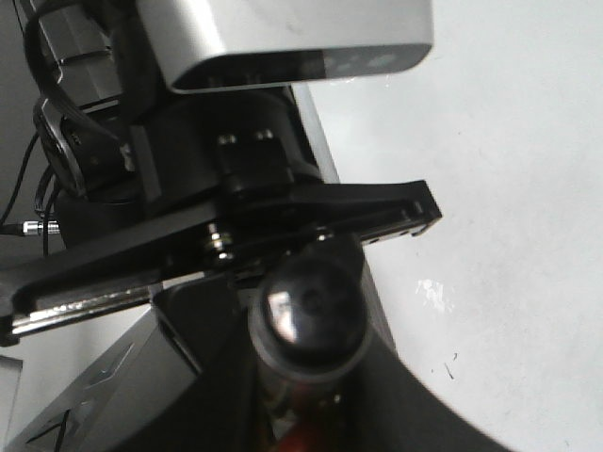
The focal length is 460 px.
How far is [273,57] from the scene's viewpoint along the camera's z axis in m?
0.104

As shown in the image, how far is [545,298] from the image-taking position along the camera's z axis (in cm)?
27.7

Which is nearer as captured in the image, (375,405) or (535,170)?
(375,405)

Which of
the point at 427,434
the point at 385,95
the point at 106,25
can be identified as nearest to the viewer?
the point at 427,434

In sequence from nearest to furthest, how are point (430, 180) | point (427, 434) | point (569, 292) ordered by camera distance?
point (427, 434), point (569, 292), point (430, 180)

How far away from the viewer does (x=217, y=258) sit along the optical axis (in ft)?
0.437

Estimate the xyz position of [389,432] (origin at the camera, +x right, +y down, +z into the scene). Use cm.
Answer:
(1.2, 3.1, 6.6)

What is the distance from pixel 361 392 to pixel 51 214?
41.8cm

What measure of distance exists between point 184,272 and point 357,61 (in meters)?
0.075

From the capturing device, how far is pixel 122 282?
0.135 m

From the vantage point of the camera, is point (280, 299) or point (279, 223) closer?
point (280, 299)

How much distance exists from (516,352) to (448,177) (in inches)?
5.67

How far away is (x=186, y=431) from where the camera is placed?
6.6cm

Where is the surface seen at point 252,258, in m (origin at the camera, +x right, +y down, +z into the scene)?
(-0.016, 0.013, 0.140)

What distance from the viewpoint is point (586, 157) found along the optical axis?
1.001ft

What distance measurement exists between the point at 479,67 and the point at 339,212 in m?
0.307

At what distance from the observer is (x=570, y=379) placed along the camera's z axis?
0.814 feet

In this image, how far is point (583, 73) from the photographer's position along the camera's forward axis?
0.336 metres

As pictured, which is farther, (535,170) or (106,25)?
(535,170)

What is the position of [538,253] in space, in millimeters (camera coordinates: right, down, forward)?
(147, 24, 293)

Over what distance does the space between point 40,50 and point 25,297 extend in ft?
0.681

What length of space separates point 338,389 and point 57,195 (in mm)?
384

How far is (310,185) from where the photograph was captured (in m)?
0.152
